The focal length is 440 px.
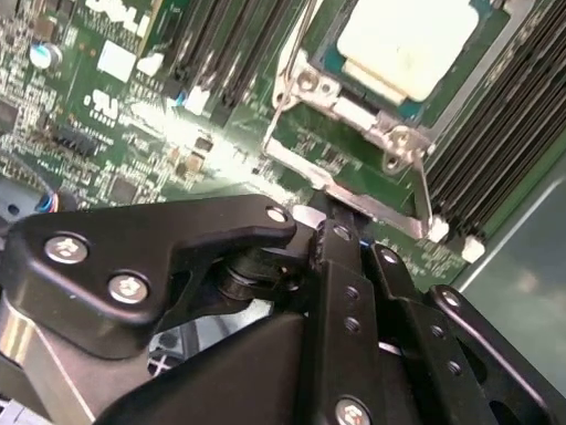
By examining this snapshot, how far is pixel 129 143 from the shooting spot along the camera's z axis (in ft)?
0.661

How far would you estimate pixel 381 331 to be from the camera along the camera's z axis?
10.4cm

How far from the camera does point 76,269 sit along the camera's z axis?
68 mm

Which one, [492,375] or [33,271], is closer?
[33,271]

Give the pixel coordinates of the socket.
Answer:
(391, 147)

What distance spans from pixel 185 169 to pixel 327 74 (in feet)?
0.253

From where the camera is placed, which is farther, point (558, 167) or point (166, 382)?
point (558, 167)

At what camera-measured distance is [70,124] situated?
199mm

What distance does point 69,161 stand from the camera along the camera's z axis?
20.7 cm

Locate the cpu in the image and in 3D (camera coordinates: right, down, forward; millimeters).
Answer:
[412, 27], at (50, -71, 167)

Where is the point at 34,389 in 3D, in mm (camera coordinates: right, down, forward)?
(-39, 28, 70)

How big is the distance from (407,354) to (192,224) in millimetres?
53

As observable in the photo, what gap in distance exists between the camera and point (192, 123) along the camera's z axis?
0.643 ft

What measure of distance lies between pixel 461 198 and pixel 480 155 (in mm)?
21

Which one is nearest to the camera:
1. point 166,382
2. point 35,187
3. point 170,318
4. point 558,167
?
point 166,382

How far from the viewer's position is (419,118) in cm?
18.5

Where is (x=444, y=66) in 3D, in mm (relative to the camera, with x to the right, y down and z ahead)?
(64, -58, 171)

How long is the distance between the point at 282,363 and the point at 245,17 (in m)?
0.144

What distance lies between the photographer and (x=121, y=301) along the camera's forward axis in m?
0.067
